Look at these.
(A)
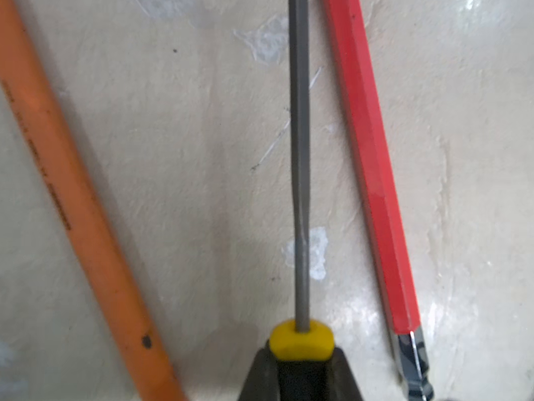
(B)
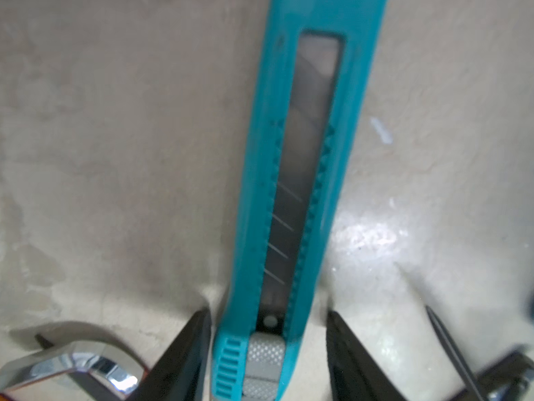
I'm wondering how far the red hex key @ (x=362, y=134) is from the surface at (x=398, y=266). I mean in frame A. They're about 4.3 centimeters apart.
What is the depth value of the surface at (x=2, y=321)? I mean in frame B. Estimated at 10.2 centimeters.
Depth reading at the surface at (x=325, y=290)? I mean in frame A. Roughly 12.1 centimeters.
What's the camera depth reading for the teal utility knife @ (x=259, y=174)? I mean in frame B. That's 6.5 centimeters.
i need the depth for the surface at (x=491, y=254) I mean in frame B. The camera is 8.3 centimeters from the surface at (x=491, y=254).
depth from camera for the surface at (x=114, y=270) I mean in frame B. 8.8 centimeters or so.
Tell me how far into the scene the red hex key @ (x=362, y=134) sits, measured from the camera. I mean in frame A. The camera is 10.8 centimeters from the red hex key @ (x=362, y=134).
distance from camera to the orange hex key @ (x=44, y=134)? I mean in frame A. Maybe 10.3 centimeters.
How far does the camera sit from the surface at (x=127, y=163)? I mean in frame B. I'd estimate 7.0 centimeters.
